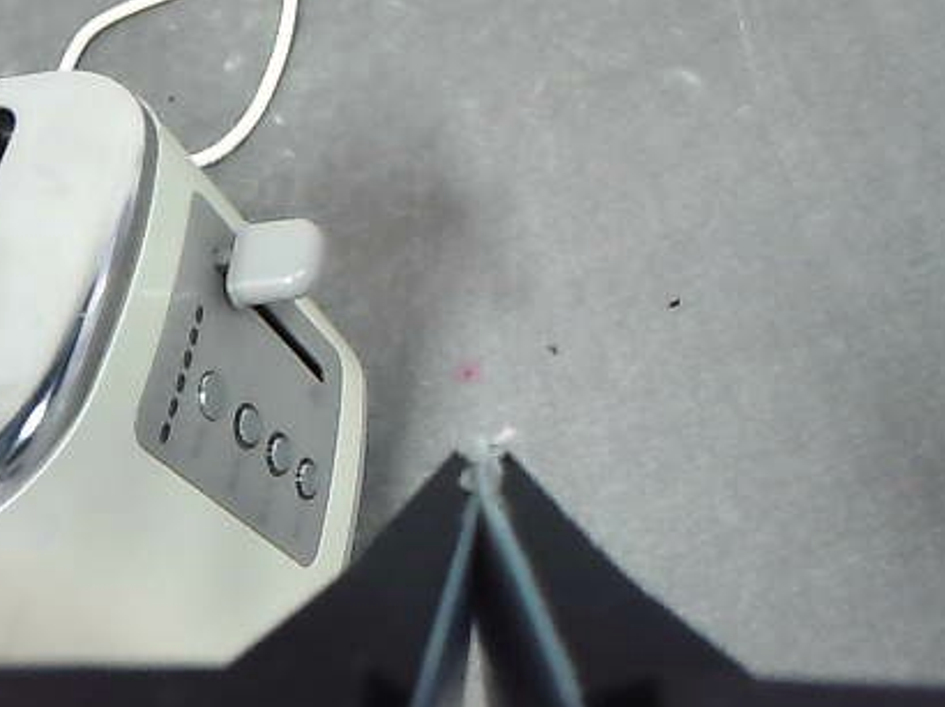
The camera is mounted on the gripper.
### Compared with the jaws, is the grey lever button on the left or the right?
left

### Robot self-check: advance 3 inches in gripper direction; still short of the grey lever button? Yes or no?
yes

